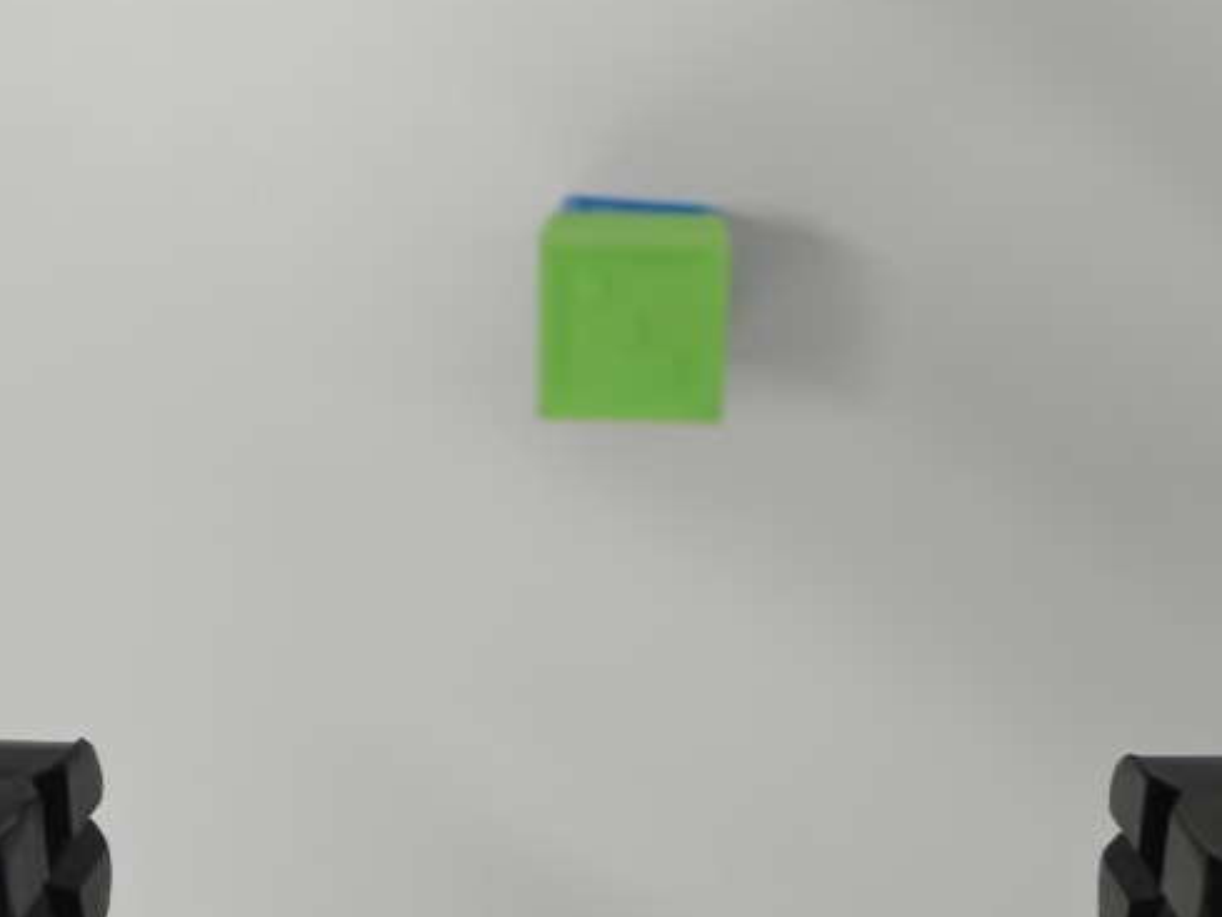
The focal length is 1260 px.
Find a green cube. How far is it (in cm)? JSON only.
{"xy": [630, 281], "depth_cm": 35.3}
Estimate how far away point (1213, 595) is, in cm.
48.7
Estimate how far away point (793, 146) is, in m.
0.445
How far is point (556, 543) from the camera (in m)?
0.486
